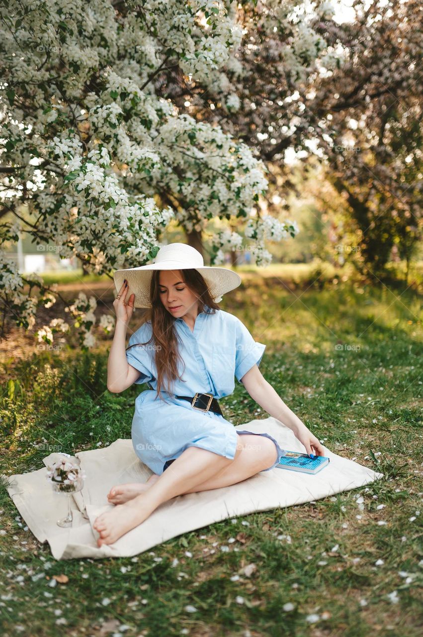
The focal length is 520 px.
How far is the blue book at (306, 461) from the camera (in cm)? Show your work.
Edge pixels: (279, 459), (326, 466)
True size ≈ 27.7 cm
Size in pixels = √((326 − 279)² + (466 − 459)²) = 48 px
Depth = focal length × true size / size in pixels = 520 × 27.7 / 48 = 300.1 cm
